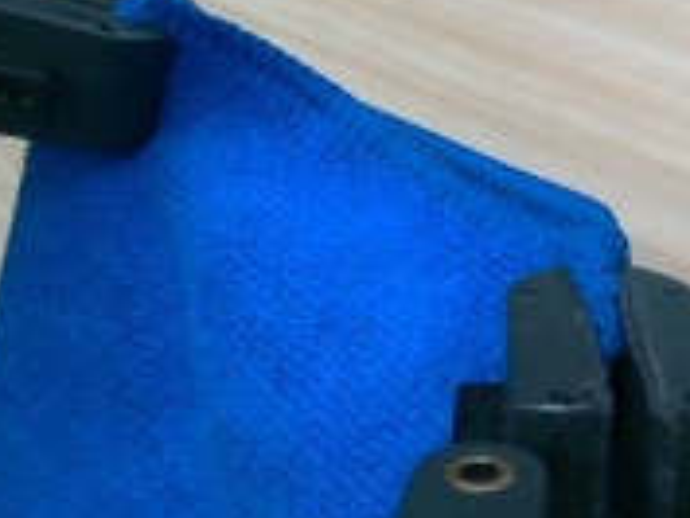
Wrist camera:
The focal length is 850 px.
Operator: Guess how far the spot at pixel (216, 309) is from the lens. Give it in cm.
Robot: about 14.8 cm
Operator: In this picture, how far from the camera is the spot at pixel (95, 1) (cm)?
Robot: about 16.1 cm
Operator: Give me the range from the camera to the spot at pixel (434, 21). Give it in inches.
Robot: about 14.3 in
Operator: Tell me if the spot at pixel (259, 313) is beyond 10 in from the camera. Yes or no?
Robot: no
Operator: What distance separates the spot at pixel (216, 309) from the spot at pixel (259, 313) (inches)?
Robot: about 0.3 in
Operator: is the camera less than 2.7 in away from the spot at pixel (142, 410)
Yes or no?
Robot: no
